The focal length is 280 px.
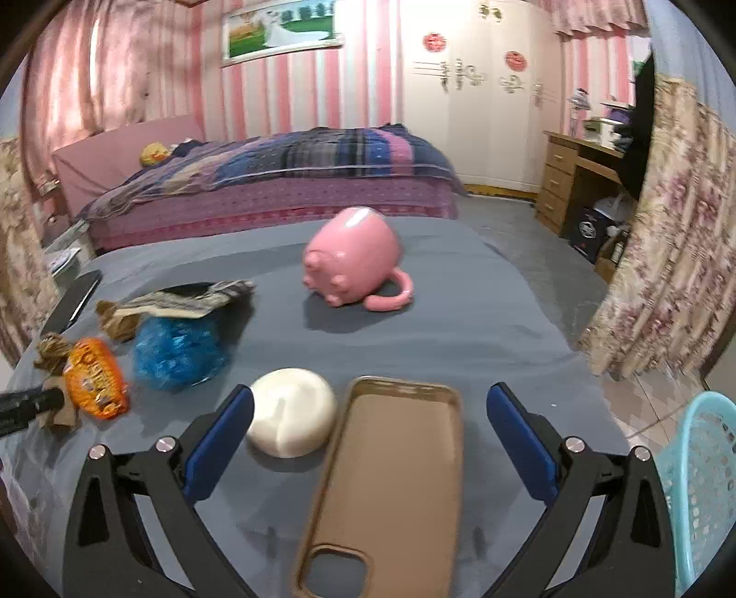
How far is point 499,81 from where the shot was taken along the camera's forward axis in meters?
1.694

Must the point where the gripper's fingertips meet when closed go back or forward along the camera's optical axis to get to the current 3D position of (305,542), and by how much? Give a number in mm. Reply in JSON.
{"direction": "back", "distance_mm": 28}

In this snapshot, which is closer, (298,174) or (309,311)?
(309,311)

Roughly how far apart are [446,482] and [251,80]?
3.391 m

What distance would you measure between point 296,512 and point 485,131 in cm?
268.8

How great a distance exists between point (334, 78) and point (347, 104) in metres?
0.331

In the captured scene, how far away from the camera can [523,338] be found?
0.211 metres

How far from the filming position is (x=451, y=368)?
0.632 ft

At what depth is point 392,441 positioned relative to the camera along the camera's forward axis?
152 millimetres

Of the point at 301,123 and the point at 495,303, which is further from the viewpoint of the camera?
the point at 301,123

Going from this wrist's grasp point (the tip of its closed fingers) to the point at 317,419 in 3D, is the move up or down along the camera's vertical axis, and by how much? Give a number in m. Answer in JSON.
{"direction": "down", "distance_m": 0.030}

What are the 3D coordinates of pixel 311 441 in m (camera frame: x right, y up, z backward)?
(-0.032, -0.078, -0.142)

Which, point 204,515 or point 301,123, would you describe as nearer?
point 204,515

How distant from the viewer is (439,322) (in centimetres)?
23.4

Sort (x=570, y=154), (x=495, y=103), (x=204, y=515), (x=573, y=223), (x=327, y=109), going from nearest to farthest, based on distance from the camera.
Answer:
(x=204, y=515) → (x=570, y=154) → (x=573, y=223) → (x=495, y=103) → (x=327, y=109)

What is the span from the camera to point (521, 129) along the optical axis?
1942 mm

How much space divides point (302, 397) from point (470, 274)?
217 mm

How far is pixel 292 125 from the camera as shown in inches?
97.74

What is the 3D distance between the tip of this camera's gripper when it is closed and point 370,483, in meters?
0.062

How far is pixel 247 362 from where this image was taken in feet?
0.661

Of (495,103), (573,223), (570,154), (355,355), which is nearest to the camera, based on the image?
(355,355)

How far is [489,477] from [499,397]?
7.3 cm

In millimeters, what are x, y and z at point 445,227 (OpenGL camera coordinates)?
(108, 105, -381)

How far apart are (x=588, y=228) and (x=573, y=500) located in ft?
6.483

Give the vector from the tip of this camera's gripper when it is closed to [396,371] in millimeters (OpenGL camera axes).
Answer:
(18, -12, -64)

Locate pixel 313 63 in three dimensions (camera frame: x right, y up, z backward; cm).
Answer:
(-56.2, 241.0, -206.5)

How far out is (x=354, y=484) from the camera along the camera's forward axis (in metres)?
0.131
